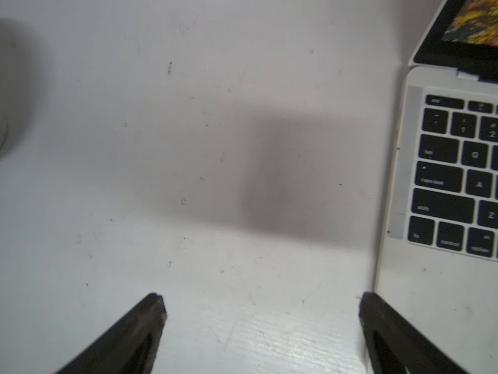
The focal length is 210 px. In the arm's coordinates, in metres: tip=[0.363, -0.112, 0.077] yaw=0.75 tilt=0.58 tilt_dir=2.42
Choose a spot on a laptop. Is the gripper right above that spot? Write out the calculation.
Laptop: at (470, 271)
Where the gripper would land: (268, 263)
Error right in the image ≈ 0.140 m
Error up in the image ≈ -0.002 m
Image right, in the arm's axes = (cos(yaw), sin(yaw)) = (cos(0.75), sin(0.75)) = (0.732, 0.682)
Image up, in the arm's axes = (-sin(yaw), cos(yaw)) = (-0.682, 0.732)
Move = error right * image right + error up * image up = 0.140 * (0.732, 0.682) + (-0.002) * (-0.682, 0.732) = (0.104, 0.094) m
Target = tip + move = (0.363, -0.112) + (0.104, 0.094) = (0.467, -0.018) m
Distance to move = sqrt(0.104^2 + 0.094^2) = 0.140 m
Lined up (within 0.02 m)? 0.140 >= 0.02, so no
